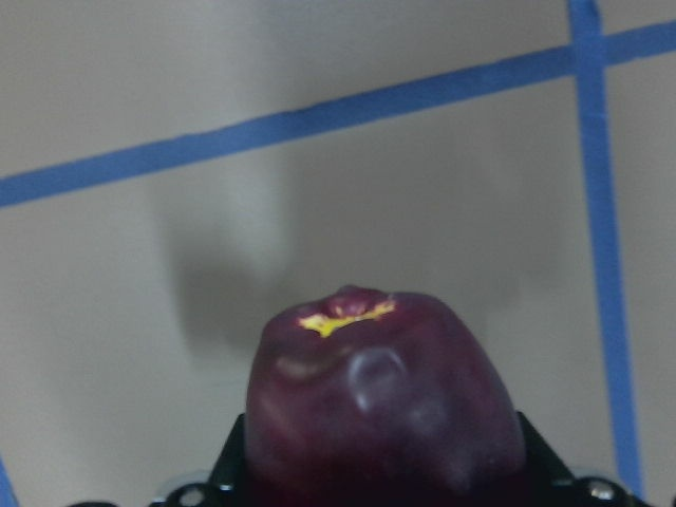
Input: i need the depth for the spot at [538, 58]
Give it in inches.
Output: 6.5 in
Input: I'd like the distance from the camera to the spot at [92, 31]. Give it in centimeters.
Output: 15.9 cm
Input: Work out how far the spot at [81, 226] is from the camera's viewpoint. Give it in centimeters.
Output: 17.2 cm
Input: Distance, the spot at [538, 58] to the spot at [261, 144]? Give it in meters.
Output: 0.099 m
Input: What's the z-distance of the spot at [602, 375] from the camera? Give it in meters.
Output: 0.187 m
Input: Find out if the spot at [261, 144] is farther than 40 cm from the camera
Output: no
